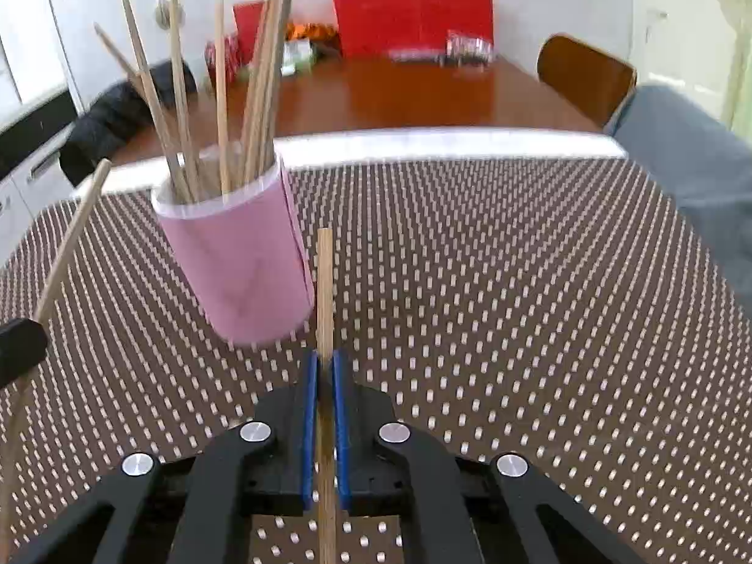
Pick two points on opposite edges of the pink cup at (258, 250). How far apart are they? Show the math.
Real size ≈ 7.4 cm
Edges: (182, 270), (302, 239)
Size in pixels = √((302 − 182)² + (270 − 239)²) = 124 px
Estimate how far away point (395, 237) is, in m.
0.307
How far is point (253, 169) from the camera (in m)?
0.222
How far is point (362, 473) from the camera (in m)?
0.070
